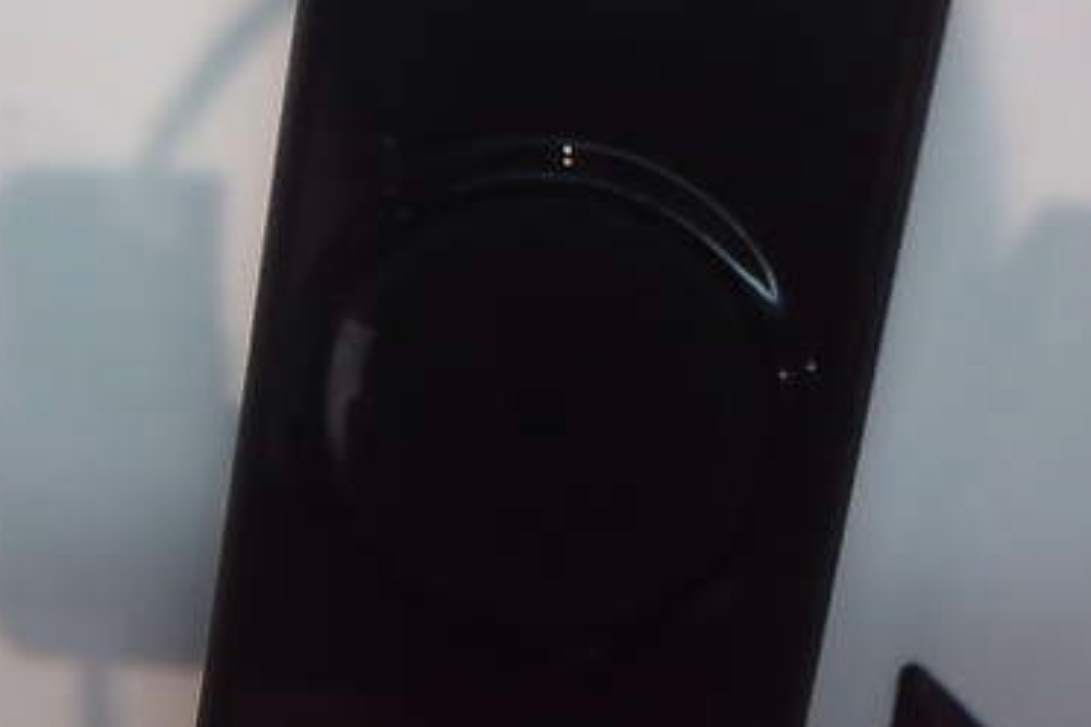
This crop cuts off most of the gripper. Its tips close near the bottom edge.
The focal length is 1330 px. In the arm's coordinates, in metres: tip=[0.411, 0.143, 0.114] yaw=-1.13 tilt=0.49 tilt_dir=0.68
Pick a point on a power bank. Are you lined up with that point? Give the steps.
Power bank: at (590, 297)
Going straight down, the gripper lands at: (480, 467)
Gap right in the image ≈ 0.012 m
Gap up in the image ≈ 0.020 m
Image right, in the arm's axes = (cos(yaw), sin(yaw)) = (cos(-1.13), sin(-1.13)) = (0.427, -0.904)
Image up, in the arm's axes = (-sin(yaw), cos(yaw)) = (0.904, 0.427)
Move = gap right · image right + gap up · image up = 0.012 · (0.427, -0.904) + 0.020 · (0.904, 0.427) = (0.023, -0.002) m
Target = tip + move = (0.411, 0.143) + (0.023, -0.002) = (0.434, 0.141) m
Distance to move = √(0.023² + (-0.002)²) = 0.023 m
Lined up (within 0.02 m)? 0.023 ≥ 0.02, so no
